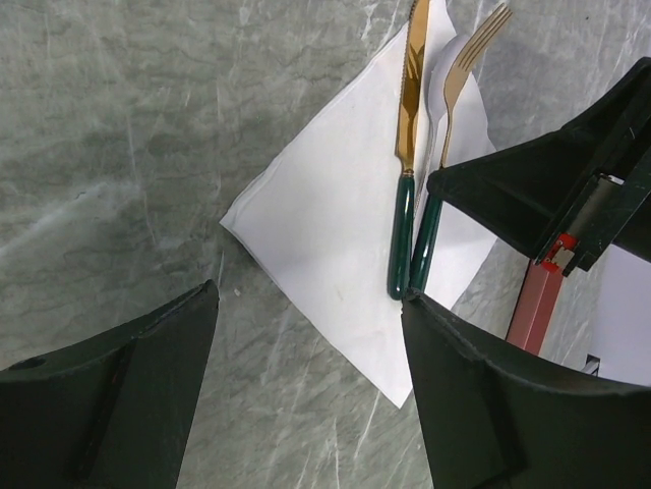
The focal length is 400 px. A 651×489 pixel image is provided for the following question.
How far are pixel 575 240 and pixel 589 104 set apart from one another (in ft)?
1.09

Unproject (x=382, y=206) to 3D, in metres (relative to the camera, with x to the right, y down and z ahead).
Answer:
(0.037, -0.026, 0.254)

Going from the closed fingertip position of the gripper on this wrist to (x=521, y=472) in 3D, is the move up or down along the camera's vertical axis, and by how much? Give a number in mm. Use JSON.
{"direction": "down", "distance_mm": 19}

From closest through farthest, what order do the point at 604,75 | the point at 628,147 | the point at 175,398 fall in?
the point at 175,398
the point at 628,147
the point at 604,75

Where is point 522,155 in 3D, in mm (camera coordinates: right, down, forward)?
(105, -49, 210)

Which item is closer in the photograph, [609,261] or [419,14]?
[419,14]

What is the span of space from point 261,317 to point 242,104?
108mm

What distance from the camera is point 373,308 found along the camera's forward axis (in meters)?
0.27

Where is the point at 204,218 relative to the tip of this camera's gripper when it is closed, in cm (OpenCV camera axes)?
(-4.9, -3.1, 3.4)

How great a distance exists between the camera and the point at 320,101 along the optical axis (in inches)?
8.29

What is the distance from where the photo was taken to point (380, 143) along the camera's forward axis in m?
0.24

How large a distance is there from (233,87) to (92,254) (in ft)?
0.31

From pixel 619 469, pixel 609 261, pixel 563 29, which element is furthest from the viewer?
pixel 609 261

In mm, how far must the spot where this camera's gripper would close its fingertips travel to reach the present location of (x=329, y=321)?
100

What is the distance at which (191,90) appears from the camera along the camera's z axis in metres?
0.17

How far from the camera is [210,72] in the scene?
6.75 inches

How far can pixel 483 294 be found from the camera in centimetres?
36.5

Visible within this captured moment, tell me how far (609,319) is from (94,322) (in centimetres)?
73.3

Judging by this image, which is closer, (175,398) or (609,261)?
(175,398)

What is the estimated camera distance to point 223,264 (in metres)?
0.19

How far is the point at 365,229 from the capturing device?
0.25m

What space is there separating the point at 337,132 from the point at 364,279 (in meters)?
0.09

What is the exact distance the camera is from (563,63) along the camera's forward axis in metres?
0.37

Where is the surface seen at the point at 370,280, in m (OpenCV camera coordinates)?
(0.030, 0.022, 0.260)

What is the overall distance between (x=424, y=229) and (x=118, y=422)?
220 mm

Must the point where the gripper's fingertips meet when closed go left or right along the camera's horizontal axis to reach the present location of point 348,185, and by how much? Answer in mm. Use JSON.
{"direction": "right", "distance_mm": 20}

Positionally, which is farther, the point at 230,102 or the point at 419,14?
the point at 419,14
